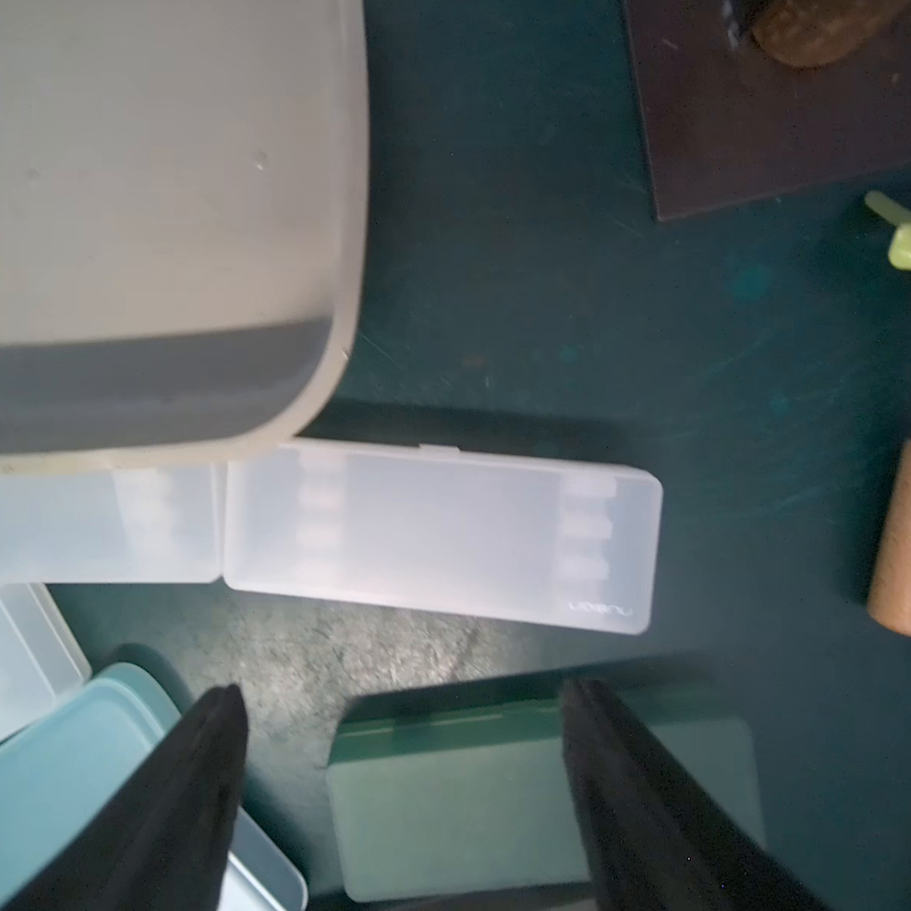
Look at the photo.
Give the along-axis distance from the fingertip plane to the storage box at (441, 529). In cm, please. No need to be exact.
about 13 cm
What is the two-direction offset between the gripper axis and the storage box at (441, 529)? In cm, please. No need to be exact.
right: 2 cm; down: 5 cm
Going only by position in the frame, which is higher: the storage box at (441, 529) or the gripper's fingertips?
the storage box at (441, 529)
